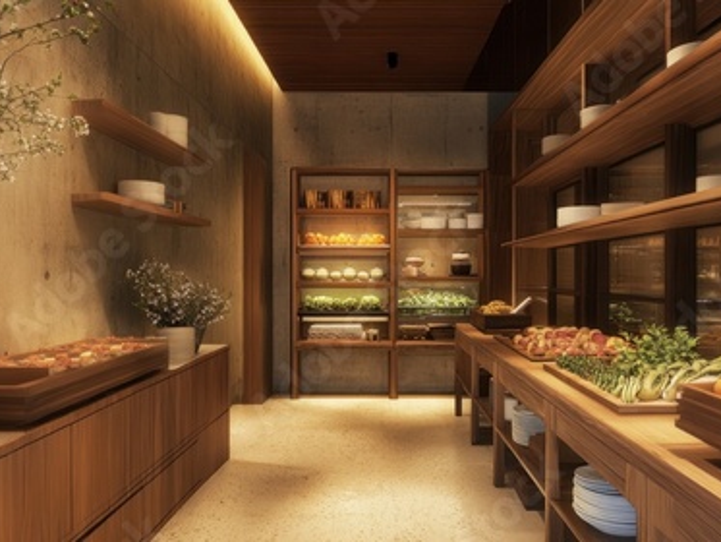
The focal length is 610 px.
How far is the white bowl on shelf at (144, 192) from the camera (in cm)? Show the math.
Opposite edges: (117, 185), (165, 195)
True size ≈ 25.3 cm
Size in pixels = √((165 - 117)² + (195 - 185)²) = 49 px
Depth = focal length · true size / size in pixels = 610 · 25.3 / 49 = 315.0 cm
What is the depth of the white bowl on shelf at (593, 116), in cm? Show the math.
Opposite edges: (580, 128), (611, 104)
True size ≈ 19.0 cm
Size in pixels = √((611 - 580)² + (128 - 104)²) = 39 px
Depth = focal length · true size / size in pixels = 610 · 19.0 / 39 = 297.2 cm
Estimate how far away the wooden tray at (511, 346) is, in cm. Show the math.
Opposite edges: (495, 336), (547, 362)
True size ≈ 33.6 cm
Size in pixels = √((547 - 495)² + (362 - 336)²) = 58 px
Depth = focal length · true size / size in pixels = 610 · 33.6 / 58 = 353.4 cm
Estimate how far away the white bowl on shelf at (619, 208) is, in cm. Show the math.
Opposite edges: (600, 208), (643, 204)
True size ≈ 19.2 cm
Size in pixels = √((643 - 600)² + (208 - 204)²) = 43 px
Depth = focal length · true size / size in pixels = 610 · 19.2 / 43 = 272.4 cm
